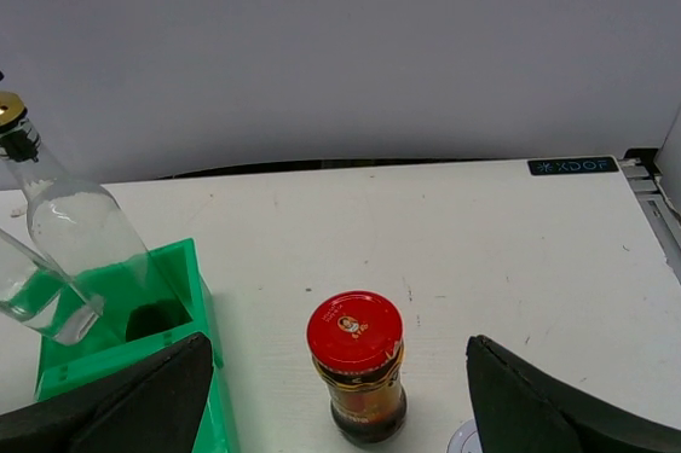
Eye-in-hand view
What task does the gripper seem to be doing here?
Reaching to pick up a jar

How far must I translate sideways so my jaws align with the red-lidded dark jar at [356, 359]?
Right by 4 mm

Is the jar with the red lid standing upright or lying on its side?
Standing upright

In the approach direction, what's the distance between the fingertips and the red-lidded dark jar at [356, 359]?
81 mm

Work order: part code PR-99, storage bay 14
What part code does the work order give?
PR-99

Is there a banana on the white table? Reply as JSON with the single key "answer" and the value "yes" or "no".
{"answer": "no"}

